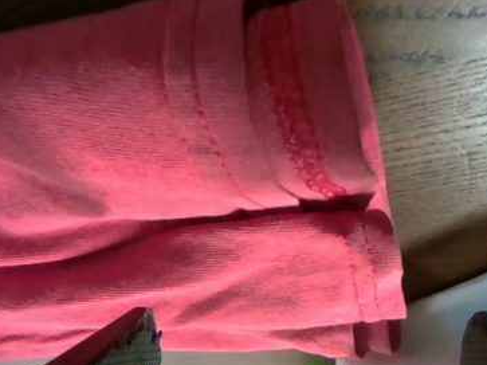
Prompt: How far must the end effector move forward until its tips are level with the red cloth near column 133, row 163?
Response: 0.010 meters.

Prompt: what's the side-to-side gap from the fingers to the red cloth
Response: 0.036 meters left.

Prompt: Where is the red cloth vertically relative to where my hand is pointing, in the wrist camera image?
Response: 0.036 meters up.

